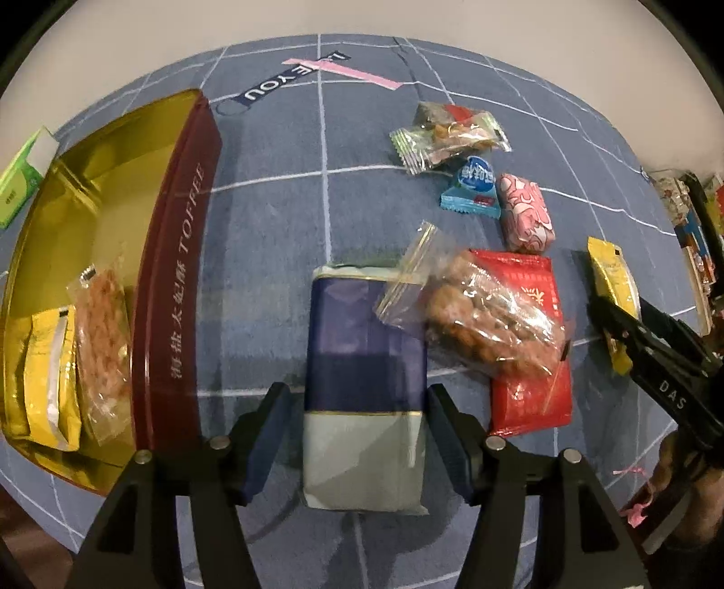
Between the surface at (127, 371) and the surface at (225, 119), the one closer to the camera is the surface at (127, 371).
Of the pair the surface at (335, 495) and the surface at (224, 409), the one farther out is the surface at (224, 409).
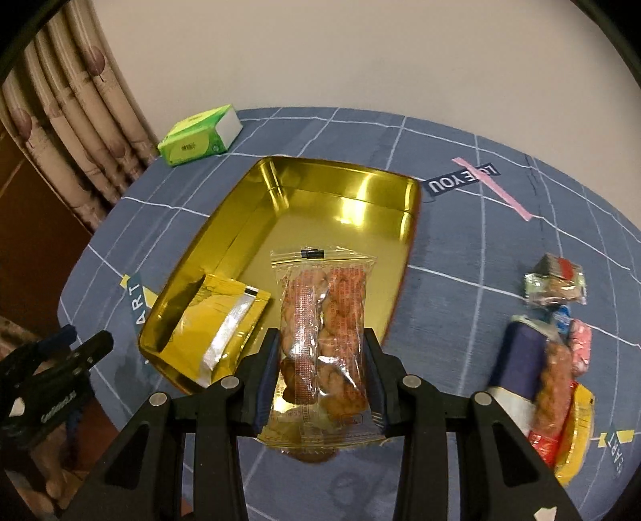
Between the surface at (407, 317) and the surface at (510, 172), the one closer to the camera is the surface at (407, 317).
